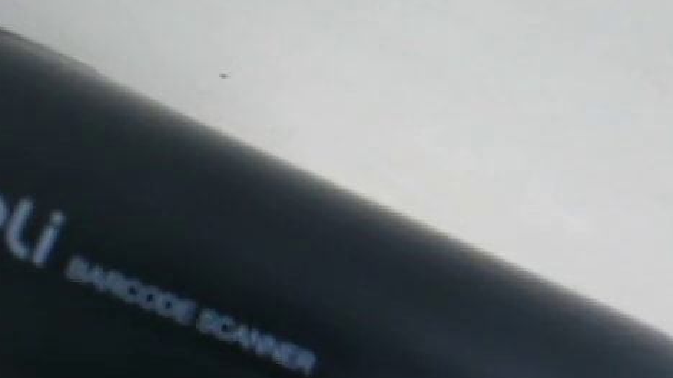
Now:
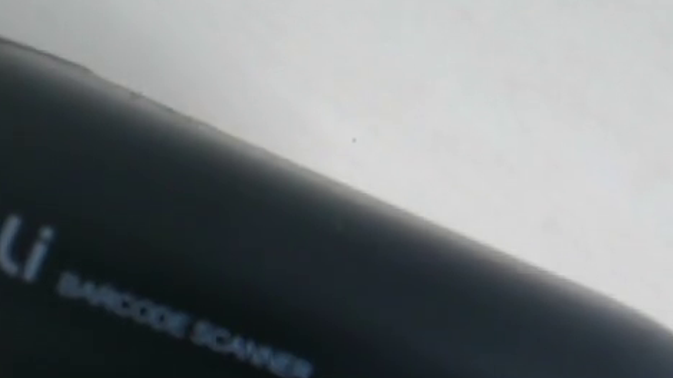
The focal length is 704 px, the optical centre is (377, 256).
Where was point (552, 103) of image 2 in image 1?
[646, 189]
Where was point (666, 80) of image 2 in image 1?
out of view
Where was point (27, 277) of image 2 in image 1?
moved
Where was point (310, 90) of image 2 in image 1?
[424, 199]
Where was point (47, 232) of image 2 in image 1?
moved
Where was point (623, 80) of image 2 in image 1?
out of view
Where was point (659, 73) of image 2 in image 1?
out of view
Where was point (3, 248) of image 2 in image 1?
moved
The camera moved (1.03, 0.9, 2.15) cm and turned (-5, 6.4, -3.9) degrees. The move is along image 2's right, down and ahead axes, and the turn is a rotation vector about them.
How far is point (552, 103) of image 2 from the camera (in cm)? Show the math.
Same point in image 1: (646, 189)
Lens distortion: small
Corrected for the turn = (646, 189) rotated by (5, -6.4, 3.9) degrees = (567, 145)
Disparity in y = 145 - 103 = 42 px
Pixels from centre = 145 - 256 = -111 px
Depth = (focal length * move down - pixels from centre * move ahead) / disparity = (704 * 0.9 - (-111) * 2.15) / 42 = (633.6 - (-238.65)) / 42 = 872.25 / 42 = 20.8 cm
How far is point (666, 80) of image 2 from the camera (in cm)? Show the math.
Same point in image 1: out of view, so can't triangulate
Estimated depth: about 22.0 cm
